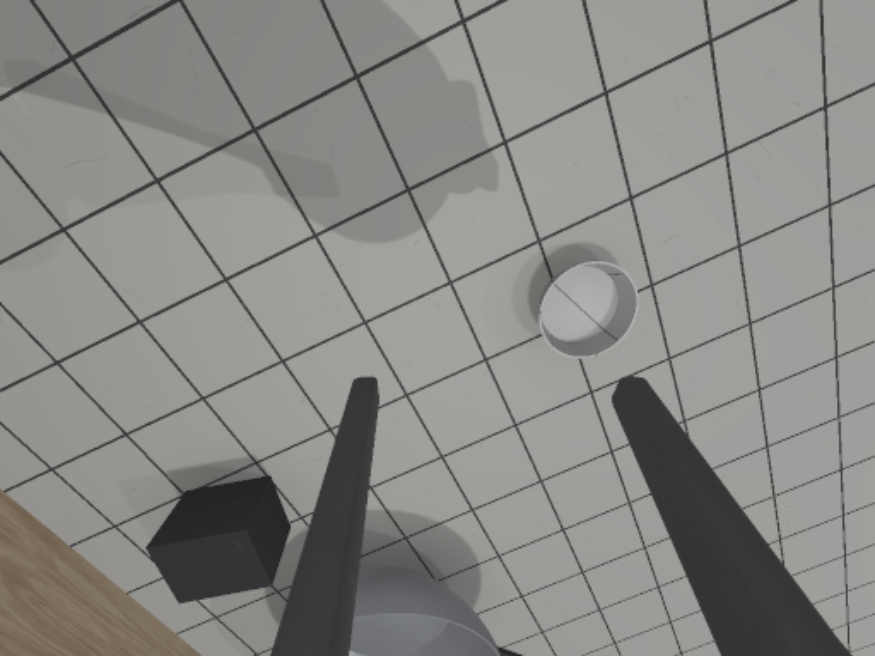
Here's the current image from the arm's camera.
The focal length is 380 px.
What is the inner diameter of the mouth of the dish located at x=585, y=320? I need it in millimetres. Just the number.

54

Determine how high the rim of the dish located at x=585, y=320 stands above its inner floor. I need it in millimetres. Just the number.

12

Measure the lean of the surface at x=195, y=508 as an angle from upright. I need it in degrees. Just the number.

0

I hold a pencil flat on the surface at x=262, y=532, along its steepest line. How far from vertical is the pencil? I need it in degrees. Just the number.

0

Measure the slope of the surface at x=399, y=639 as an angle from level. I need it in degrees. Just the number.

0

